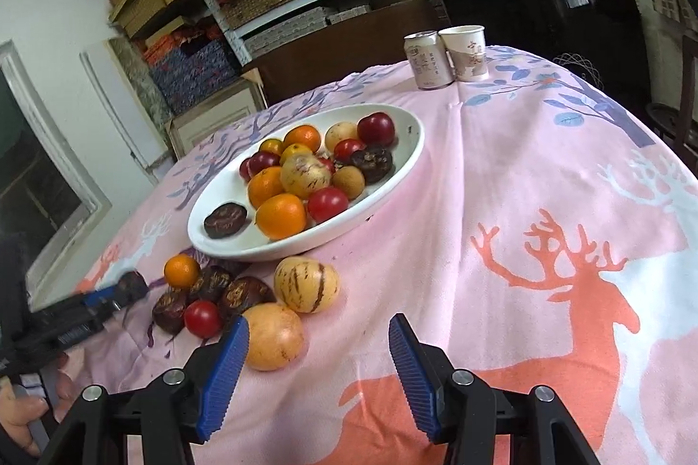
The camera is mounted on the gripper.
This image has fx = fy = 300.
Reply with right or left: which side of the striped yellow fruit at x=306, y=285 is the paper cup at x=467, y=52 on in the image?
Right.
In this photo, which way must the paper cup at x=467, y=52 travel vertically to reach the striped yellow fruit at x=306, y=285: up or down?
Down.
Toward the striped yellow fruit at x=306, y=285, does the can at x=427, y=62 need to move up or down in the image?
Down.
In image coordinates, must the plate at x=395, y=177 move up or down to reach the can at x=427, y=62?
Up.
